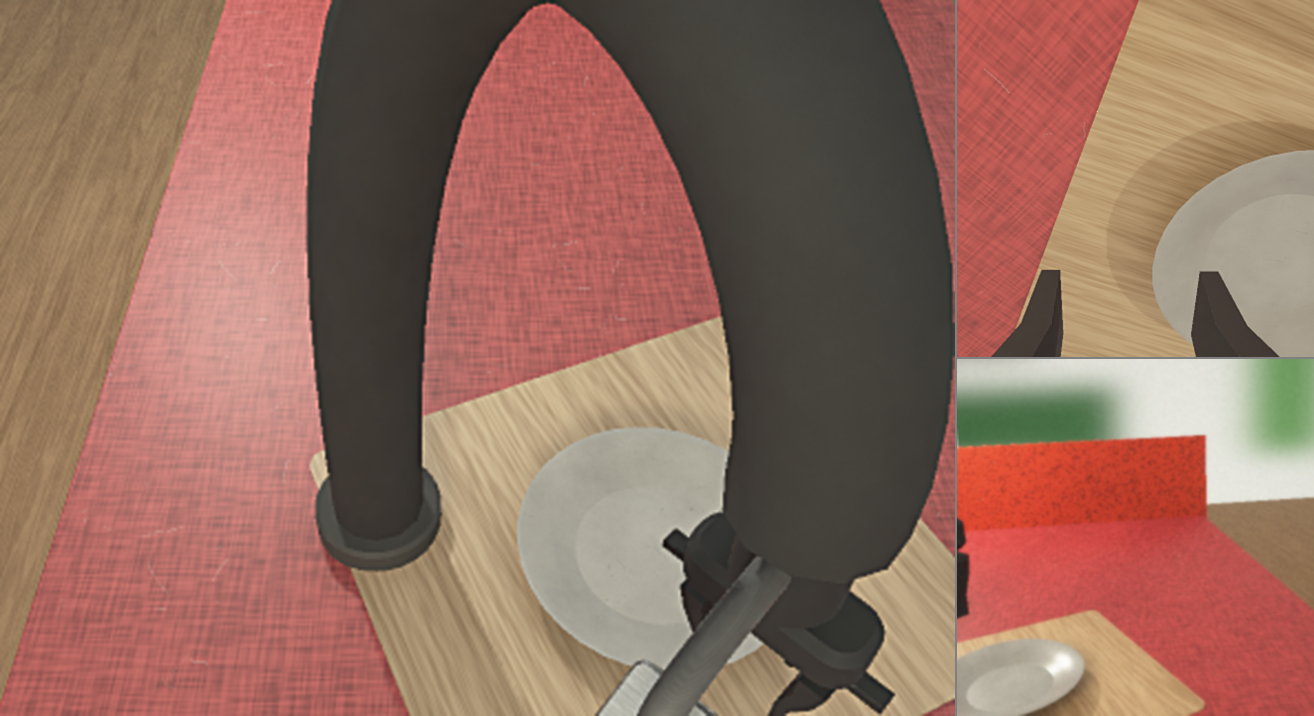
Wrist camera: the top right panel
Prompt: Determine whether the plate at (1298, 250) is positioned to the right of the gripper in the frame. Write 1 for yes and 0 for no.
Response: 1

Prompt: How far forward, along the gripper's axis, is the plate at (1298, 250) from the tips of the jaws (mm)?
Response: 173

